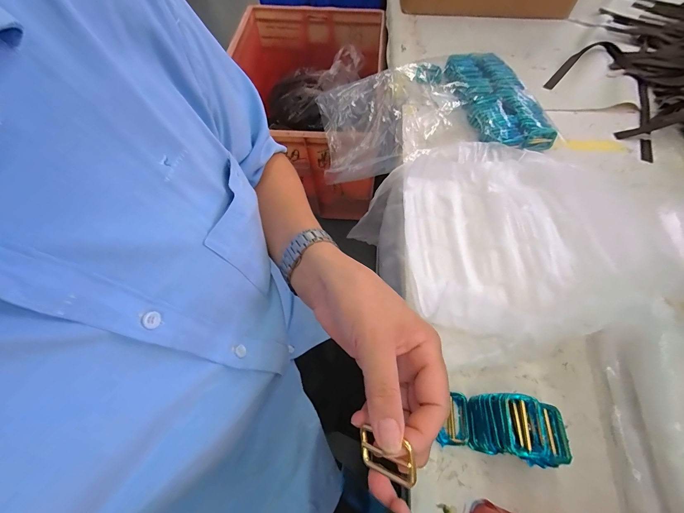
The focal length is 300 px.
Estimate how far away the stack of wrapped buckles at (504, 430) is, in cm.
26.4
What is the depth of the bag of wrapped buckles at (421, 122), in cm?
51.4
